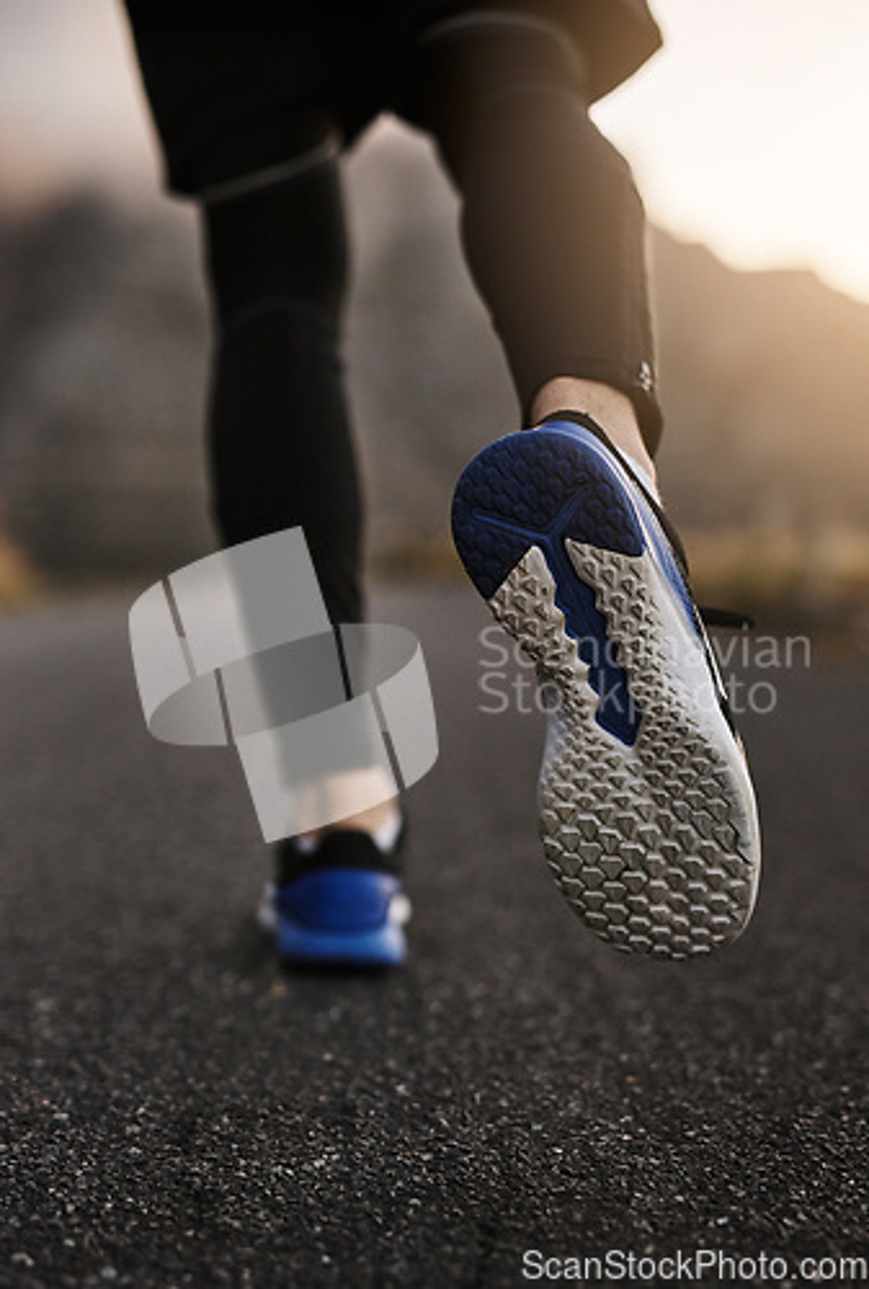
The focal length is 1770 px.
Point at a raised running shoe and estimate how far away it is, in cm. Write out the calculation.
Location: (617, 692)
Opposite edges: (535, 429), (694, 955)
Span in pixels = √((694 − 535)² + (955 − 429)²) = 550 px
Physical span ≈ 28.8 cm
Distance = focal length × physical span ÷ span in pixels = 1770 × 28.8 ÷ 550 = 92.7 cm
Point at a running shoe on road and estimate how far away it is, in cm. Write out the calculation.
Location: (339, 903)
Opposite edges: (264, 895), (408, 911)
Span in pixels = √((408 − 264)² + (911 − 895)²) = 145 px
Physical span ≈ 9.7 cm
Distance = focal length × physical span ÷ span in pixels = 1770 × 9.7 ÷ 145 = 118.4 cm
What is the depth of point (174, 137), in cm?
116.0
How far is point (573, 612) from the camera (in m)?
0.939
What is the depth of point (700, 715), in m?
0.920
